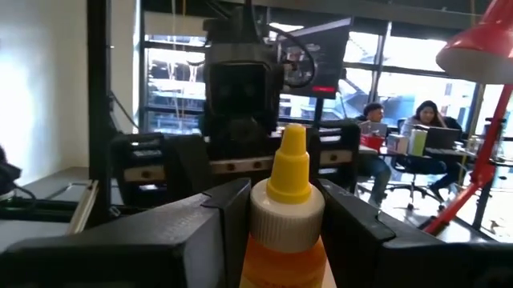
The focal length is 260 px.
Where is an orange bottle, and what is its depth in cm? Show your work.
Position in the image: (285, 254)
Edges: (251, 204), (322, 212)
Span in pixels = sqrt((322 - 251)**2 + (212 - 204)**2) = 71 px
Physical span ~ 2.4 cm
Depth = focal length * physical span / span in pixels = 260 * 2.4 / 71 = 8.8 cm
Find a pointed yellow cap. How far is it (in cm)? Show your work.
Position in the image: (289, 188)
Edges: (288, 125), (288, 203)
Span in pixels = 203 - 125 = 78 px
Physical span ~ 2.5 cm
Depth = focal length * physical span / span in pixels = 260 * 2.5 / 78 = 8.3 cm
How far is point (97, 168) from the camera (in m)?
0.566
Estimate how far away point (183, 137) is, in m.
0.177
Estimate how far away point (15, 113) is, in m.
2.382
